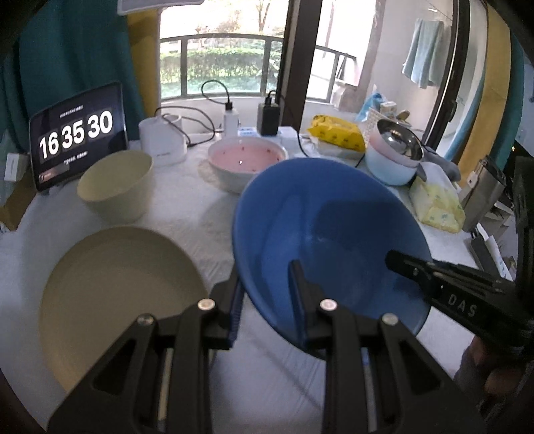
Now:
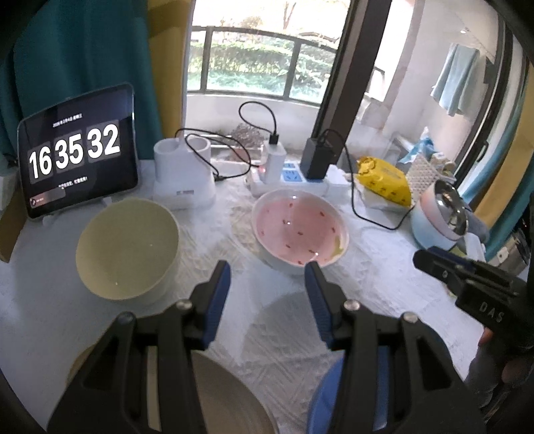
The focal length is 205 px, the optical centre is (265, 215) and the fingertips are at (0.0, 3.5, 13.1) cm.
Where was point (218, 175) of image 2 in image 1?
[190, 142]
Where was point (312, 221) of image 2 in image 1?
[262, 159]
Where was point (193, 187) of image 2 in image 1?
[169, 151]
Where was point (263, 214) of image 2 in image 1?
[219, 154]
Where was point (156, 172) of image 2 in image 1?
[141, 146]
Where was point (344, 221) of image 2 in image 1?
[286, 152]
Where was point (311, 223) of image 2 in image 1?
[262, 161]
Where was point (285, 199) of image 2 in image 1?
[237, 143]
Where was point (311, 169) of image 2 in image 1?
[263, 126]
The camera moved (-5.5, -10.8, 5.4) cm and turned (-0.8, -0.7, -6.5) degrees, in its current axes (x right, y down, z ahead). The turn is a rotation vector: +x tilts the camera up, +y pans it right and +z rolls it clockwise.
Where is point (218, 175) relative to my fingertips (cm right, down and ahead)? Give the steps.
In image 1: (190, 142)
Lens distortion: too large to triangulate
Depth by eye ≈ 33.9 cm
Right of the camera ≈ -8.0 cm
Down from the camera ≈ -6.9 cm
From the fingertips = (right, down, depth) - fingertips = (-8.0, -6.9, 33.9) - (0.0, 3.5, 13.1) = (-8.0, -10.4, 20.8) cm
Would closing now pinch that exact spot? no
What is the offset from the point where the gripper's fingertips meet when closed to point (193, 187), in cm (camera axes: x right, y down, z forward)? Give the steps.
In image 1: (169, 151)
Lens distortion: too large to triangulate
Depth by eye ≈ 30.3 cm
Right of the camera ≈ -11.2 cm
Down from the camera ≈ -4.4 cm
From the fingertips = (right, down, depth) - fingertips = (-11.2, -4.4, 30.3) - (0.0, 3.5, 13.1) = (-11.2, -7.9, 17.2) cm
Would closing now pinch that exact spot? no
